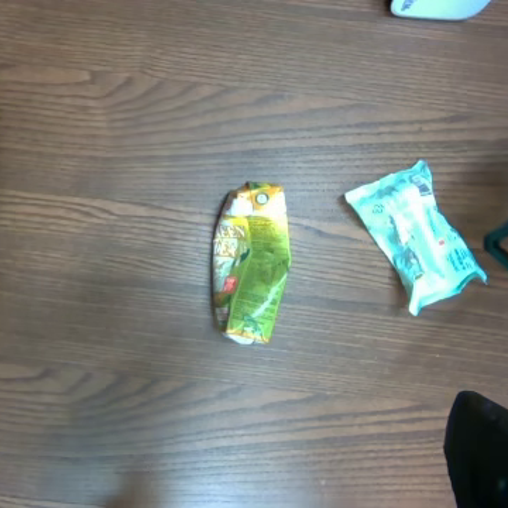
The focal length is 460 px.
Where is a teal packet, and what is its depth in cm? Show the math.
Pixel: (419, 242)
Edges: (384, 177), (448, 297)
Size in the image = sqrt((448 - 384)^2 + (297 - 177)^2) = 136 px
Real size: about 12.6 cm
Distance = focal length * real size / size in the image = 460 * 12.6 / 136 = 42.6 cm
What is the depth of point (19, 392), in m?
0.426
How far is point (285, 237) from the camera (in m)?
0.379
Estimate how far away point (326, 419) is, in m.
0.432
